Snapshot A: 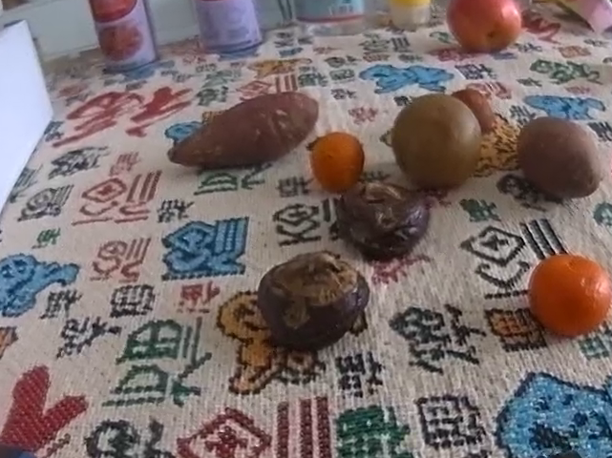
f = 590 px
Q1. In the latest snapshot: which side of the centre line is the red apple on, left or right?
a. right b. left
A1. a.

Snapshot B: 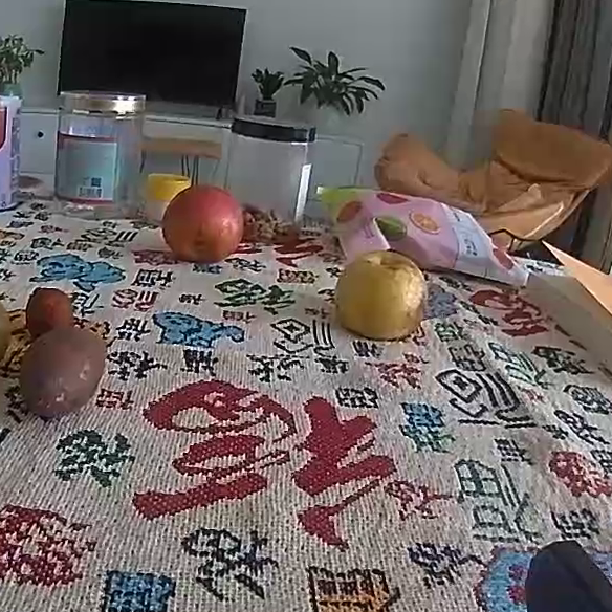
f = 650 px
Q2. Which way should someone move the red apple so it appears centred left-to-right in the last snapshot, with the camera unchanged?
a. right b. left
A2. a.

